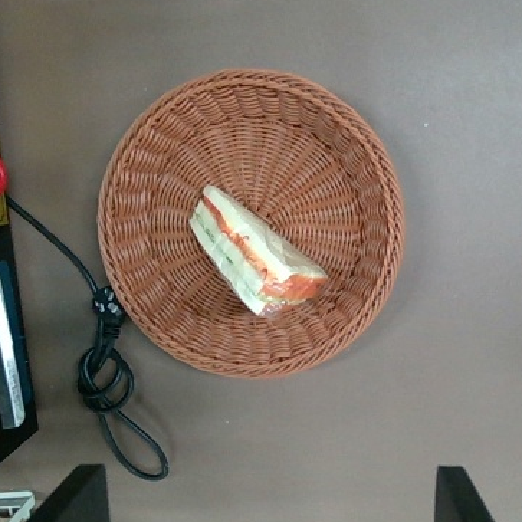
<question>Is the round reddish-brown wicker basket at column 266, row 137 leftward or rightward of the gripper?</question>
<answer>Going by the photo, left.</answer>
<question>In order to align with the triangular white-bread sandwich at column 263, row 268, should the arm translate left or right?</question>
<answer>Confirmed: left.</answer>
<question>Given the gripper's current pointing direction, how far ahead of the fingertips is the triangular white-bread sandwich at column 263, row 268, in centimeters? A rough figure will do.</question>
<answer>The triangular white-bread sandwich at column 263, row 268 is 32 centimeters ahead.</answer>
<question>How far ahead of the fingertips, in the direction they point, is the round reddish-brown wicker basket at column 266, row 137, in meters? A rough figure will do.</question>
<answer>0.42 meters ahead.</answer>
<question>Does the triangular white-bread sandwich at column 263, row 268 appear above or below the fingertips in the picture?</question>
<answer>In the picture, the triangular white-bread sandwich at column 263, row 268 is above the fingertips.</answer>
